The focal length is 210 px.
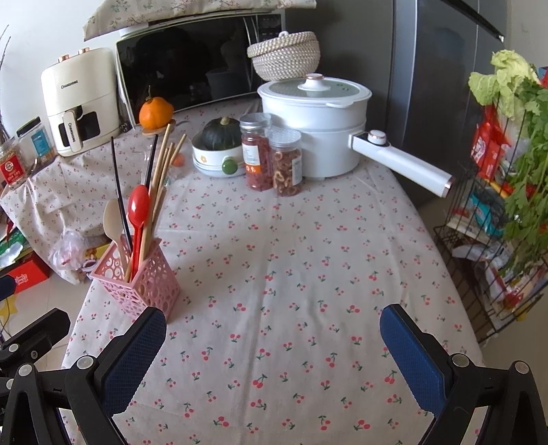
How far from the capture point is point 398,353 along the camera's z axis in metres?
0.09

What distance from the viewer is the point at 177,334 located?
0.30 m

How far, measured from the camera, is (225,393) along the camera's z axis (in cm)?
24.0

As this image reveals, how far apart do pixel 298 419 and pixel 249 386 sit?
0.07 m

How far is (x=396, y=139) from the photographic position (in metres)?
0.62

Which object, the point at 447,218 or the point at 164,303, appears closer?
the point at 164,303

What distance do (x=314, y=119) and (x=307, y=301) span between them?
1.012ft

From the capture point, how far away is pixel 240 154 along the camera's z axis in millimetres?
498

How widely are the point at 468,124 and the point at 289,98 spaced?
88.6 centimetres

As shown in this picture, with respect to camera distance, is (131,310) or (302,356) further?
(131,310)

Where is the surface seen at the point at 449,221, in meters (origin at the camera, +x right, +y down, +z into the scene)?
(0.406, -0.021, 0.490)

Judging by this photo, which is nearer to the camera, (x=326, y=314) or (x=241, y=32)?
(x=326, y=314)

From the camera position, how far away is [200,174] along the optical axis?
0.57 m

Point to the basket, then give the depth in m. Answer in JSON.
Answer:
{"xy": [137, 277], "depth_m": 0.243}

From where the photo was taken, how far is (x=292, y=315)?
31.4cm

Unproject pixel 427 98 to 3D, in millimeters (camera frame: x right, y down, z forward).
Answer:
(431, -373, 546)

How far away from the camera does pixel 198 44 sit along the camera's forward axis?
49.7 cm

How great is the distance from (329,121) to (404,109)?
0.969 feet
